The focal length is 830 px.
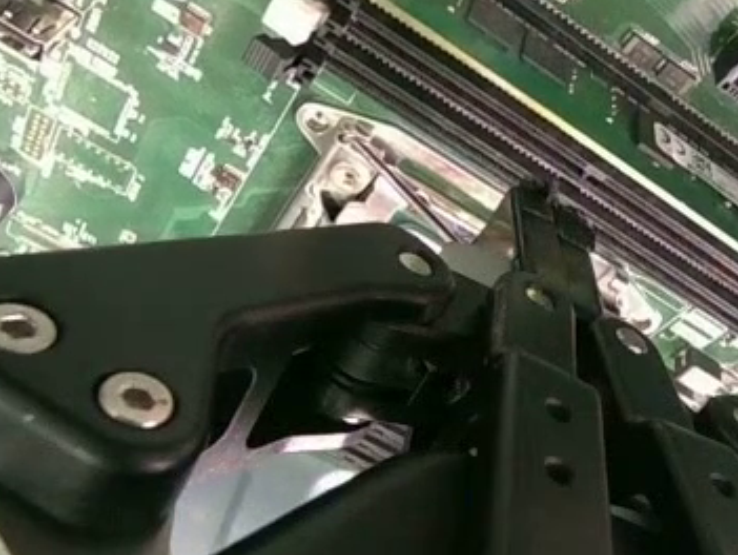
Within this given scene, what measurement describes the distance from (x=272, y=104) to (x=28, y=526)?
0.13m

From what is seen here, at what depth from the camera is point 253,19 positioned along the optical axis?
17.8 centimetres

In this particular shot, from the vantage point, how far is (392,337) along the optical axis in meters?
0.11

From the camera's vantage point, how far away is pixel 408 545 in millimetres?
75

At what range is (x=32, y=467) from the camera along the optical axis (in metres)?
0.07

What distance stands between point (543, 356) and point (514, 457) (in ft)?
0.10

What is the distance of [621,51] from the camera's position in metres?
0.16

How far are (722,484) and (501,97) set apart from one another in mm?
103

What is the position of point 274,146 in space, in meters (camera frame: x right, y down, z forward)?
(-0.021, -0.031, 0.199)

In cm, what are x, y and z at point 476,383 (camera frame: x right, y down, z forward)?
(1.3, 1.3, 10.2)

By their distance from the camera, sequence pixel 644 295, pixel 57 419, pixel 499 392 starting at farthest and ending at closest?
pixel 644 295 > pixel 499 392 > pixel 57 419

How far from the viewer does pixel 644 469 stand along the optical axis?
9.5cm

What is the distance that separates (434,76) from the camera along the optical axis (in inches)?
6.70

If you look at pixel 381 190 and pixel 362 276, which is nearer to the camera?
pixel 362 276

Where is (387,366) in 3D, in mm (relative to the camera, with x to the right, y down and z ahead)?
(3, 12, 109)

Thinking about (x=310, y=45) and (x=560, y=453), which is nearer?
(x=560, y=453)

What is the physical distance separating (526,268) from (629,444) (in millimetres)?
42

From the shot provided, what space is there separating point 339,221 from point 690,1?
0.09 meters

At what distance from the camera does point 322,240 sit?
0.11m

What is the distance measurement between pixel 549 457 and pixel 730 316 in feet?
0.43

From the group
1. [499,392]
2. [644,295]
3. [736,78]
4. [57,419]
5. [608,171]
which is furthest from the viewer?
[644,295]

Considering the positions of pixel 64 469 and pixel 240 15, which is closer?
pixel 64 469

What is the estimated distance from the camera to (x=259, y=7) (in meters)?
0.17
